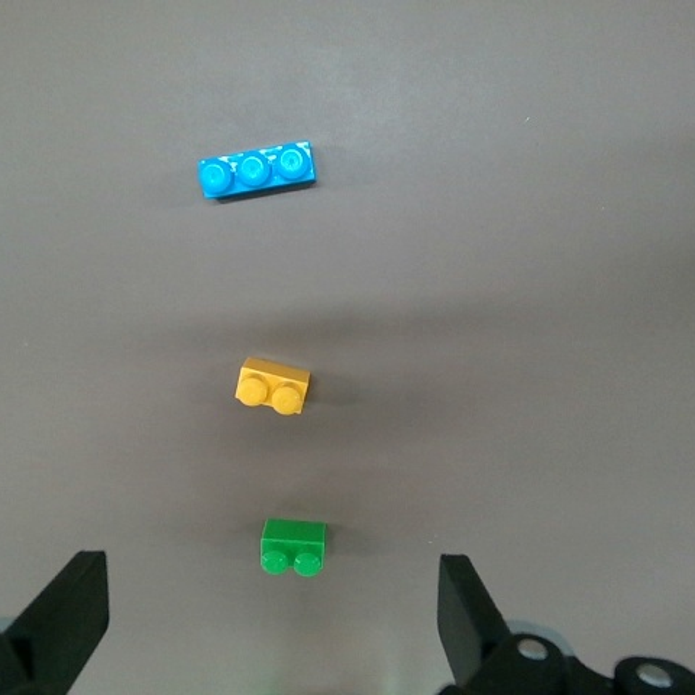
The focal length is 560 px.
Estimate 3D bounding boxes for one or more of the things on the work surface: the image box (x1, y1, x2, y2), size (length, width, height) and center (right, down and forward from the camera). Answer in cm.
1. yellow toy brick: [236, 358, 310, 416]; [6.1, 3.4, 4.8]; [-6.8, 3.4, 51.7] cm
2. green toy brick: [261, 518, 326, 578]; [6.3, 3.6, 4.6]; [-5.5, 20.0, 56.2] cm

